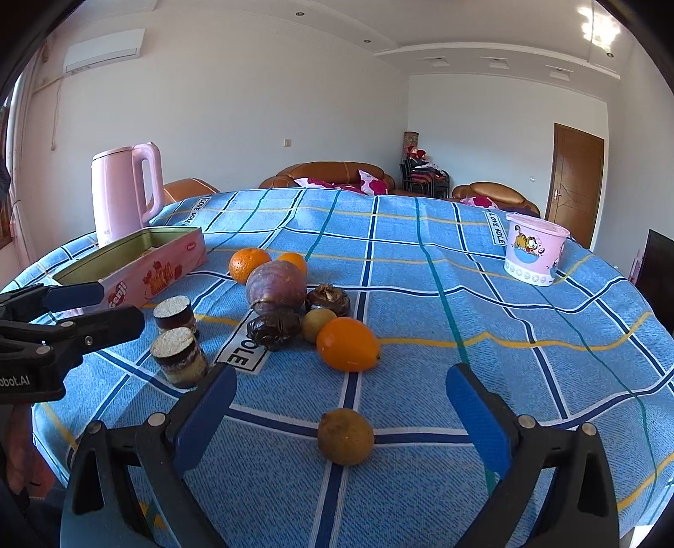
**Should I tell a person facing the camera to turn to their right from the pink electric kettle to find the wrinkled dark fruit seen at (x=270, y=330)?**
No

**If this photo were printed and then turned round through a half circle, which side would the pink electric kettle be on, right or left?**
Right

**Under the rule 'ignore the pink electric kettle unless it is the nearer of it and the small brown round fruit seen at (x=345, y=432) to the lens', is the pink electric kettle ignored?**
Yes

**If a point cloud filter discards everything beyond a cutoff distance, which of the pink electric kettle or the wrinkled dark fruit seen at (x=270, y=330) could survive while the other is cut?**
The wrinkled dark fruit

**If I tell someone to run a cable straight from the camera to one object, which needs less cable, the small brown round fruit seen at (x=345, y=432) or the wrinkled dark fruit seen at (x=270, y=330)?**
The small brown round fruit

